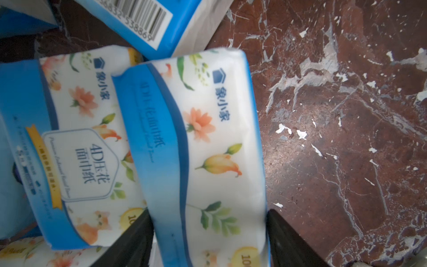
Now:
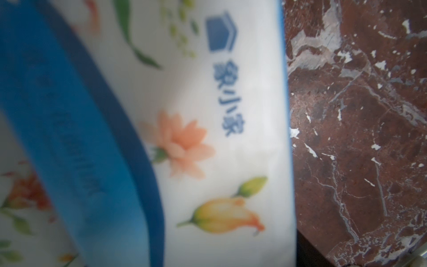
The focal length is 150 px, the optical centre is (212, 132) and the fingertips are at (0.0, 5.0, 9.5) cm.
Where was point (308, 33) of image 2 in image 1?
[312, 60]
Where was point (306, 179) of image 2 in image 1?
[313, 175]
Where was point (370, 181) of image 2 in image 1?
[370, 180]
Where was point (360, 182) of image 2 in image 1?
[361, 181]
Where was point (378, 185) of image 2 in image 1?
[377, 185]
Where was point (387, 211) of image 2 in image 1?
[388, 210]
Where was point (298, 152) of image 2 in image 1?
[306, 151]
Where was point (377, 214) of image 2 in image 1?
[379, 212]
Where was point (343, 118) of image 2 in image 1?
[343, 125]
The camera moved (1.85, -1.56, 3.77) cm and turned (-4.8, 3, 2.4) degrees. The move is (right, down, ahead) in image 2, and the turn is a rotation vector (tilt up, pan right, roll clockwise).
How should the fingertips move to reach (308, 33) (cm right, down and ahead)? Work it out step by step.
Match in image 1: (312, 60)
Lens distortion: small
Without the rotation = (312, 60) rotated by (4.8, -3, -2.4) degrees = (302, 42)
Disparity in y = 42 - 33 = 9 px, too small to triangulate
Depth ≈ 11.2 cm
Right of the camera ≈ 7.2 cm
Down from the camera ≈ -7.0 cm
Offset = (right, down, depth) - fingertips = (7.2, -7.0, 11.2) - (0.0, 5.0, 9.5) = (7.2, -12.0, 1.7) cm
Between the fingers? no
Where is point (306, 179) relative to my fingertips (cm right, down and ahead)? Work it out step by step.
Match in image 1: (313, 175)
Lens distortion: small
Without the rotation = (313, 175) rotated by (4.8, -3, -2.4) degrees = (302, 157)
Disparity in y = 157 - 179 = -22 px
Pixels from centre = 157 - 132 = 25 px
Depth = (focal length × move down - pixels from centre × move ahead) / disparity = (150 × (-1.56) - 25 × 3.77) / (-22) = (-234 - 94.25) / (-22) = -328.25 / (-22) = 14.9 cm
Right of the camera ≈ 9.4 cm
Down from the camera ≈ 4.4 cm
Offset = (right, down, depth) - fingertips = (9.4, 4.4, 14.9) - (0.0, 5.0, 9.5) = (9.4, -0.6, 5.4) cm
Between the fingers? no
